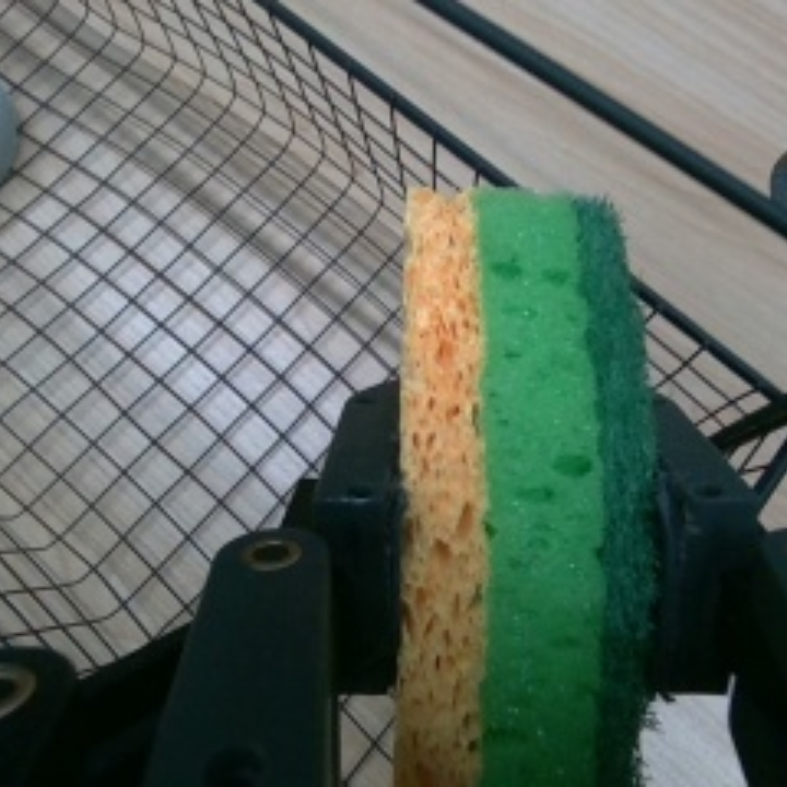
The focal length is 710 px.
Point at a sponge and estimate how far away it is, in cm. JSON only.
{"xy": [526, 460], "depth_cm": 7.8}
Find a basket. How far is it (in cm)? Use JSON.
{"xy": [54, 388], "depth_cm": 21.3}
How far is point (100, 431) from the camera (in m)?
0.210
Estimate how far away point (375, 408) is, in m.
0.099
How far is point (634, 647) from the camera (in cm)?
7.6
